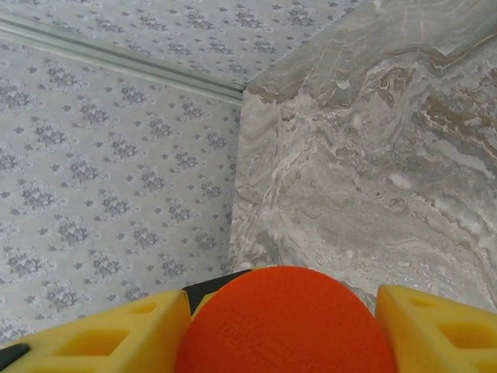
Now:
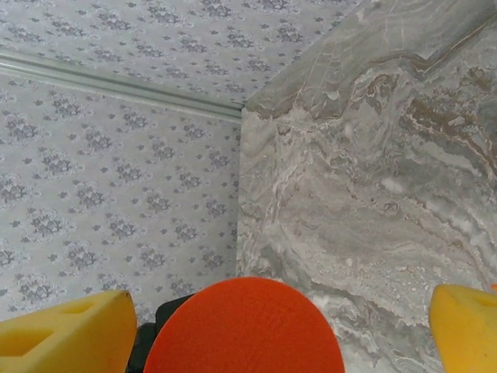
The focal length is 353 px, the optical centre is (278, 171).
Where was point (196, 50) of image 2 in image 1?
[202, 27]
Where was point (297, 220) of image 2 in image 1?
[297, 208]
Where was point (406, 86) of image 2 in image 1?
[422, 82]
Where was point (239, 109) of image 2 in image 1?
[241, 91]
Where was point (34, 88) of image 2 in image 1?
[28, 54]
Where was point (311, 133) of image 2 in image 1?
[317, 122]
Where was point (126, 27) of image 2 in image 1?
out of view
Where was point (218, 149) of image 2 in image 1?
[216, 130]
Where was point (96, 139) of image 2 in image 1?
[92, 112]
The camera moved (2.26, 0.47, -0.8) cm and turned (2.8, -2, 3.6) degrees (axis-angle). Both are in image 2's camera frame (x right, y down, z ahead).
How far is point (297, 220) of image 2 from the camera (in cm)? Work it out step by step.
Match in image 1: (297, 208)
Lens distortion: small
Corrected for the turn = (297, 208) rotated by (-2.8, 2, -3.6) degrees = (312, 224)
Disparity in x = 312 - 297 = 15 px
Pixels from centre = 312 - 278 = 34 px
Depth = (focal length * move right - pixels from centre * move ahead) / disparity = (353 * 2.26 - 34 * (-0.8)) / 15 = (797.78 - (-27.2)) / 15 = 824.98 / 15 = 55.0 cm
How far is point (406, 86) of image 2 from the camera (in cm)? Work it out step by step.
Match in image 1: (422, 82)
Lens distortion: small
Corrected for the turn = (422, 82) rotated by (-2.8, 2, -3.6) degrees = (429, 90)
Disparity in x = 429 - 406 = 23 px
Pixels from centre = 429 - 278 = 151 px
Depth = (focal length * move right - pixels from centre * move ahead) / disparity = (353 * 2.26 - 151 * (-0.8)) / 23 = (797.78 - (-120.8)) / 23 = 918.58 / 23 = 39.9 cm
